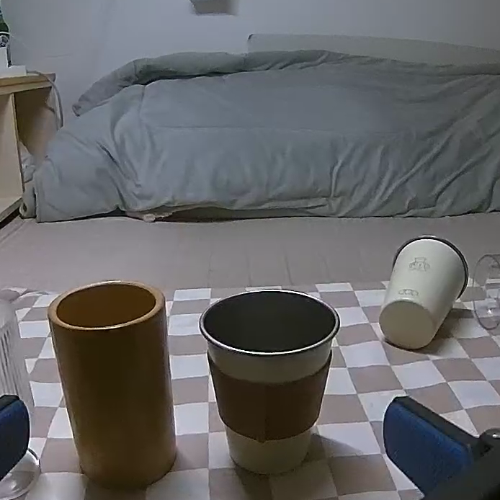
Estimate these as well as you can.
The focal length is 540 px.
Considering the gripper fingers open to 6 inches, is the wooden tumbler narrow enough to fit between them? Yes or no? Yes
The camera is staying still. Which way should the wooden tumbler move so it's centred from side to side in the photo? Right
